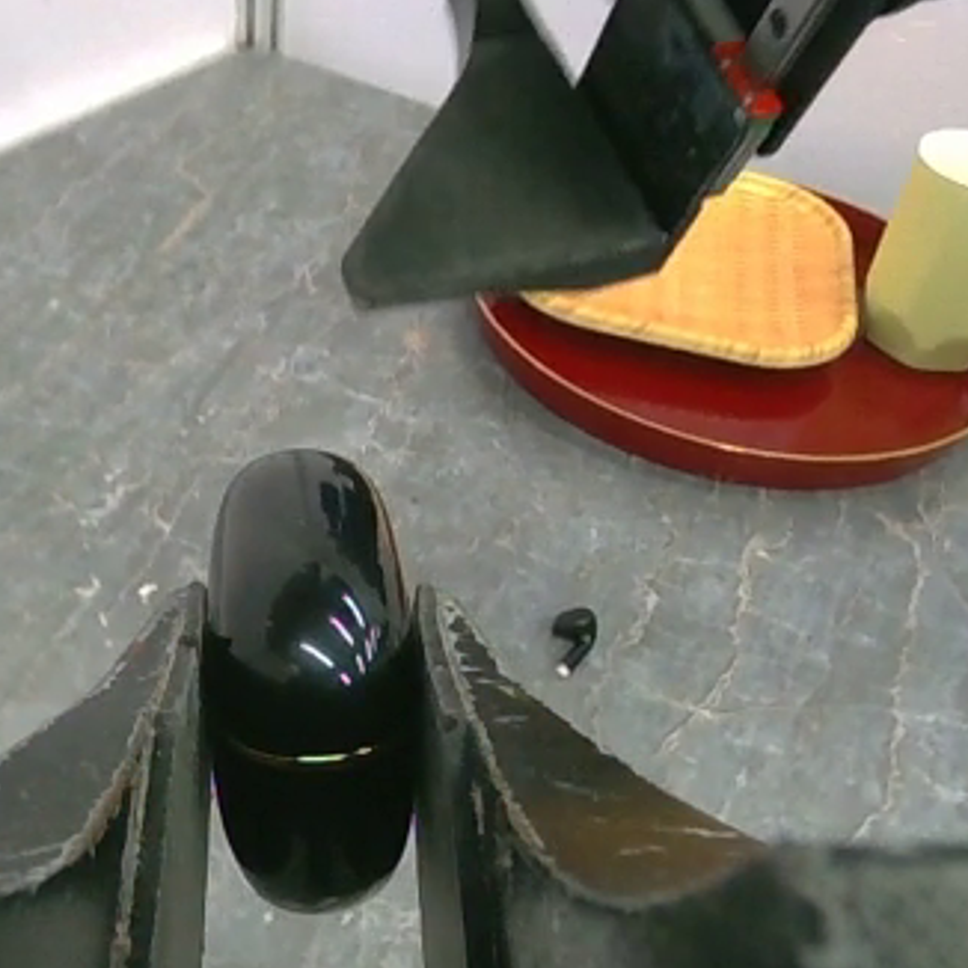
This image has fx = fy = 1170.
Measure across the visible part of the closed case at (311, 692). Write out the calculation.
True span ~ 5.3 cm
Edge pixels: (311, 449), (311, 913)
Span in pixels = 913 - 449 = 464 px
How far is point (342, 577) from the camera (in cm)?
12.5
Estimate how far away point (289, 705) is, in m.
0.12
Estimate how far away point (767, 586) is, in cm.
51.5
